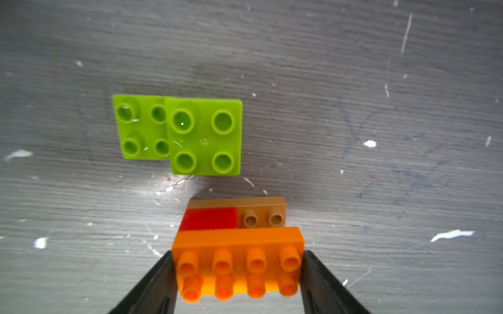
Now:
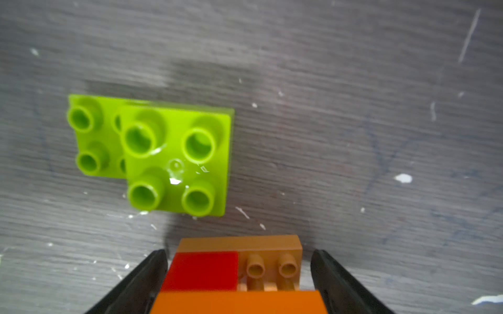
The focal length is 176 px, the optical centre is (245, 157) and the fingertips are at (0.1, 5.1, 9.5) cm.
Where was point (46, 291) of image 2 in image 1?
[86, 267]
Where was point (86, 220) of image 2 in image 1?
[121, 199]
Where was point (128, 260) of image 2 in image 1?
[157, 231]
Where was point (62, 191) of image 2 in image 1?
[101, 176]
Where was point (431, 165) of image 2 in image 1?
[389, 132]
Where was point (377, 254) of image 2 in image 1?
[356, 207]
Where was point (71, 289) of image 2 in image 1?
[108, 262]
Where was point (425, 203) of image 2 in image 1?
[387, 162]
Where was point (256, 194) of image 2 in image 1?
[259, 165]
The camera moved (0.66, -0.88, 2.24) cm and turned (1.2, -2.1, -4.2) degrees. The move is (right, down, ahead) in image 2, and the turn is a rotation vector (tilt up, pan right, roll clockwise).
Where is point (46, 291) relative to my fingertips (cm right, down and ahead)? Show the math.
In image 1: (86, 267)
Lens distortion: small
With the camera's turn undone = (86, 267) rotated by (-1.2, 2.1, 4.2) degrees = (88, 257)
Disparity in x = 88 - 46 = 42 px
Pixels from centre = 88 - 245 = -157 px
Depth = (focal length * move right - pixels from centre * move ahead) / disparity = (176 * 0.66 - (-157) * 2.24) / 42 = (116.16 - (-351.68)) / 42 = 467.84 / 42 = 11.1 cm
Right of the camera ≈ -12.5 cm
Down from the camera ≈ 7.9 cm
Offset = (right, down, depth) - fingertips = (-12.5, 7.9, 11.1) - (0.1, 5.1, 9.5) = (-12.6, 2.8, 1.6) cm
Is that point where the fingertips would close? no
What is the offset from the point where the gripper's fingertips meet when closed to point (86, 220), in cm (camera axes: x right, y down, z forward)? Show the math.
In image 1: (121, 199)
Lens distortion: small
With the camera's turn undone = (121, 199) rotated by (-1.2, 2.1, 4.2) degrees = (127, 193)
Disparity in x = 127 - 86 = 41 px
Pixels from centre = 127 - 245 = -118 px
Depth = (focal length * move right - pixels from centre * move ahead) / disparity = (176 * 0.66 - (-118) * 2.24) / 41 = (116.16 - (-264.32)) / 41 = 380.48 / 41 = 9.3 cm
Right of the camera ≈ -8.3 cm
Down from the camera ≈ 3.1 cm
Offset = (right, down, depth) - fingertips = (-8.3, 3.1, 9.3) - (0.1, 5.1, 9.5) = (-8.4, -2.0, -0.2) cm
Is that point where the fingertips would close? no
